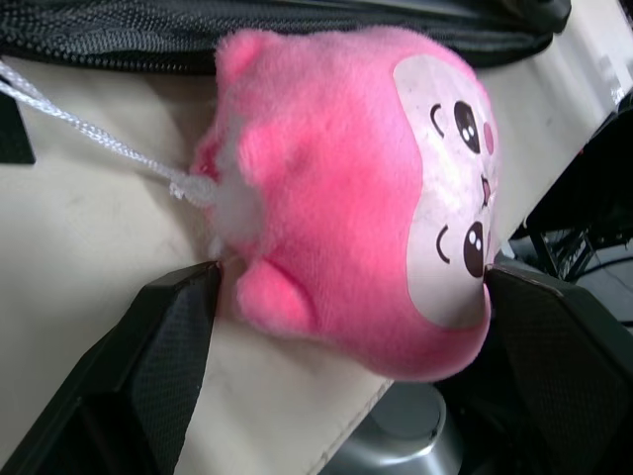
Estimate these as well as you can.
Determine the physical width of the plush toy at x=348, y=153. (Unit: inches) approx. 3 in
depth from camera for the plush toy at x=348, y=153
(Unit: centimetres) approx. 8 cm
